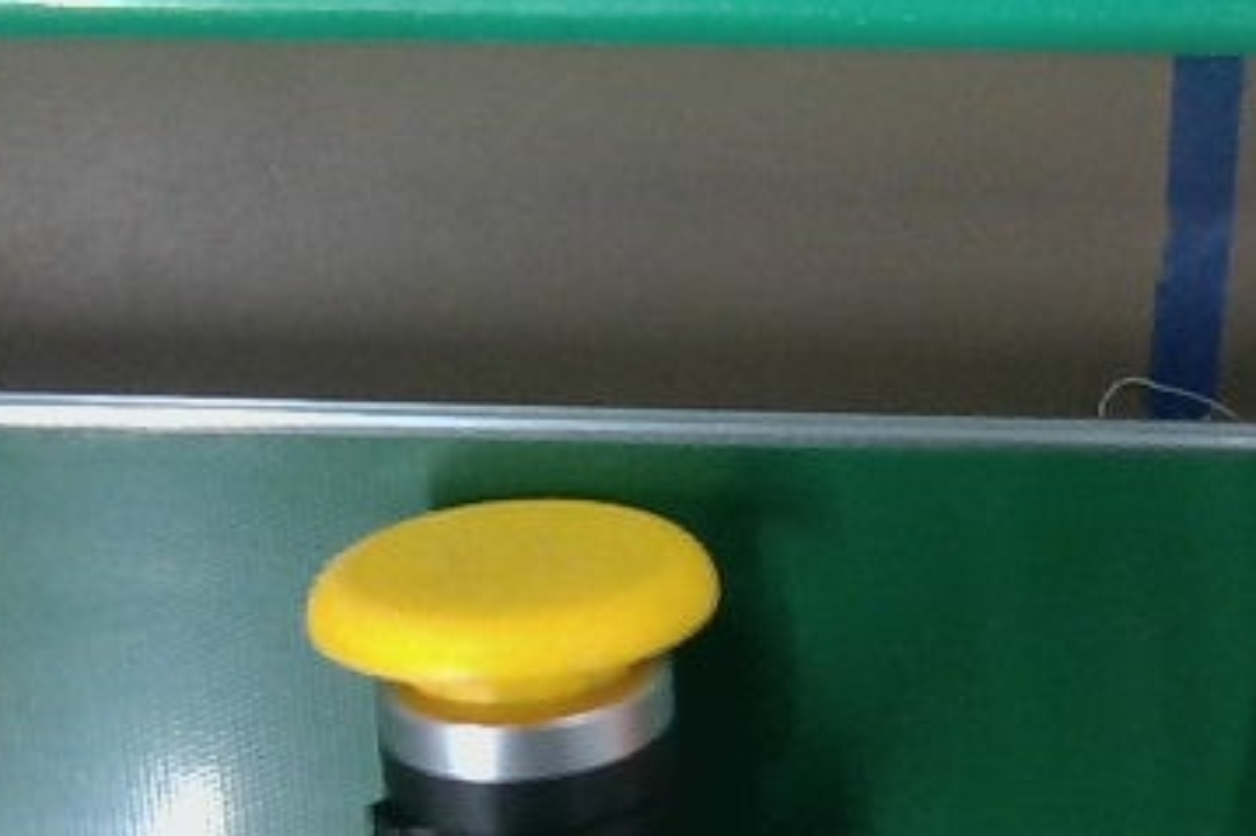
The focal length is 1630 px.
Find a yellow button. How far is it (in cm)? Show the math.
Position in the image: (505, 610)
Edge pixels: (309, 610), (711, 610)
Size in the image = 711 - 309 = 402 px
Real size: about 3.8 cm
Distance = focal length * real size / size in the image = 1630 * 3.8 / 402 = 15.4 cm
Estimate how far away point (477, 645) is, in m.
0.15
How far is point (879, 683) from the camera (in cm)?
17.8
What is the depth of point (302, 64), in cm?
23.1
